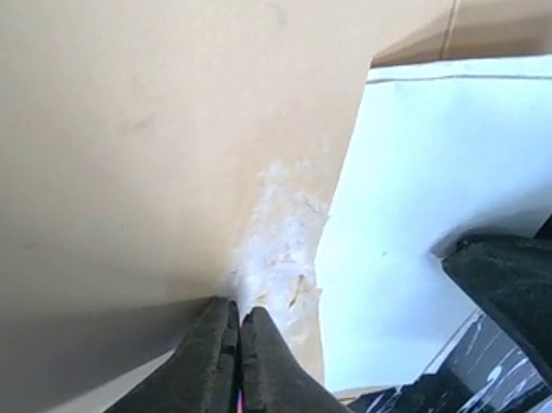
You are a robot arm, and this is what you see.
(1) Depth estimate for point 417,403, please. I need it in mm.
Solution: 346 millimetres from the camera.
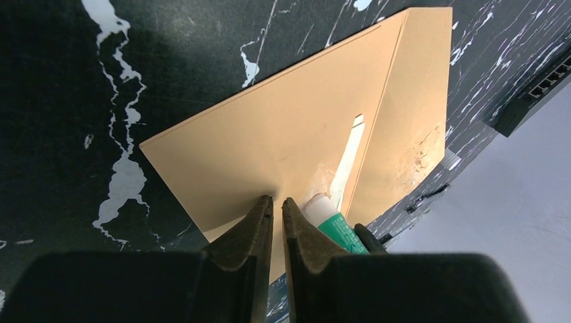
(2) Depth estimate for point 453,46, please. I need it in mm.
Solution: 163 millimetres from the camera.
